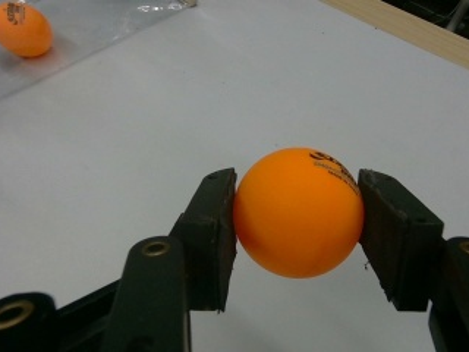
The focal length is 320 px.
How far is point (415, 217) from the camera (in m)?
0.07
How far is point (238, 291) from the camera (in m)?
0.18
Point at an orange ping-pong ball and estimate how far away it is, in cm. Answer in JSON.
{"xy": [298, 209], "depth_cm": 7.8}
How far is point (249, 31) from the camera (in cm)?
31.8
